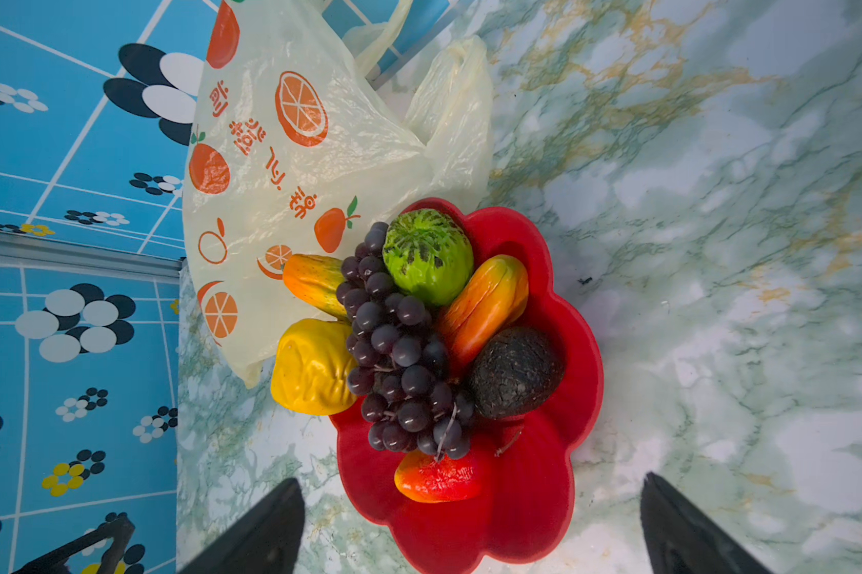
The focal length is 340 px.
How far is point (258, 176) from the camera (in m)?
0.354
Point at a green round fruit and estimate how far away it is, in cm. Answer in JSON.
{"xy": [427, 252], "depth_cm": 23.1}
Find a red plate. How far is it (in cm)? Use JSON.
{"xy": [513, 524], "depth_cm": 21.9}
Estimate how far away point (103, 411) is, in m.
0.629
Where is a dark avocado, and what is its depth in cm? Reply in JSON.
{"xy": [516, 370], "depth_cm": 20.9}
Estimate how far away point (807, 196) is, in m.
0.185
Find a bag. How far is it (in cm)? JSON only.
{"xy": [304, 161], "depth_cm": 33.4}
